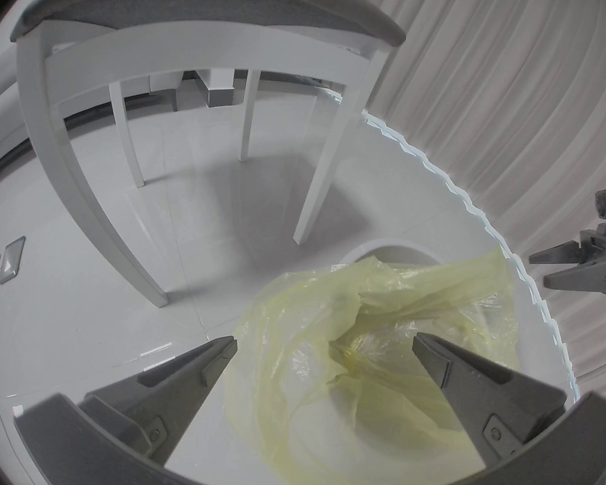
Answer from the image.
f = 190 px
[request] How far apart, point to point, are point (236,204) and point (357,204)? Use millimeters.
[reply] 390 mm
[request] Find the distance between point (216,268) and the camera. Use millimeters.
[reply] 391 mm
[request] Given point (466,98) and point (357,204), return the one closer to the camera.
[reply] point (357,204)
